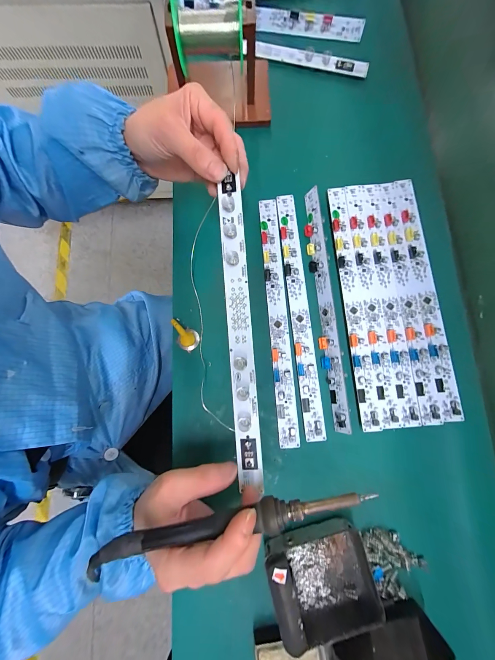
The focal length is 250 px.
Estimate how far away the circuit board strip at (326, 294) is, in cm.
29.1
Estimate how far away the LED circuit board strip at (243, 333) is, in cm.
21.9
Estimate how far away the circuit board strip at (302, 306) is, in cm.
28.7
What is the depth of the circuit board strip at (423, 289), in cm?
28.7
